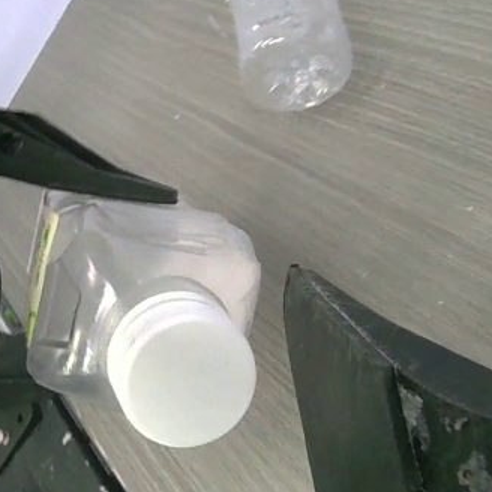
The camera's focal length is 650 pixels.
Size comparison in the real world: which is bigger, the wider bottle seen at (144,272) or the cap seen at (180,354)?
Answer: wider bottle
Which way must the wider bottle seen at (144,272) move to be centred horizontally in the photo, right or left?
Answer: right
From the wider bottle seen at (144,272), in which camera directions and by how much does the cap seen at (180,354) lie? Left/right, up/down, forward/back please. (in cm) Count left and down and forward as positive.
Answer: (-1.0, 1.9, -3.3)
